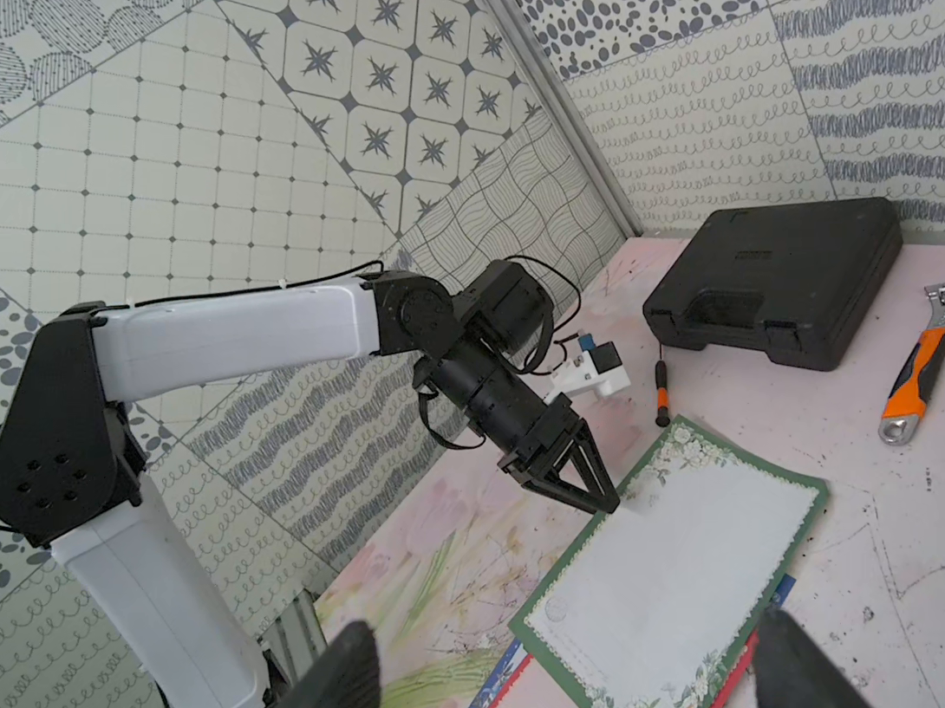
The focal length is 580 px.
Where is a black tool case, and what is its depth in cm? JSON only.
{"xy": [777, 275], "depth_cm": 60.5}
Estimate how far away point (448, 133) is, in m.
0.847
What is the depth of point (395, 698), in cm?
57.7
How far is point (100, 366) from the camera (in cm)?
36.0
